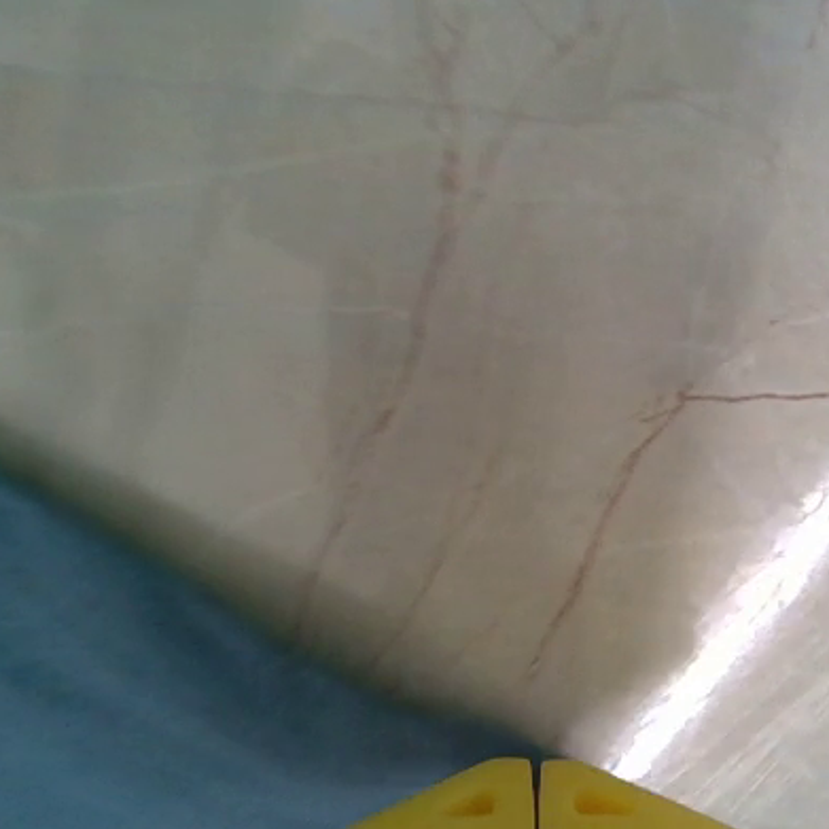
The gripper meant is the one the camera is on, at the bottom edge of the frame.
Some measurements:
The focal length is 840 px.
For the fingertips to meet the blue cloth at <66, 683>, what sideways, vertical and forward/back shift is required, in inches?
2.2 left; 0.3 up; 0.4 forward
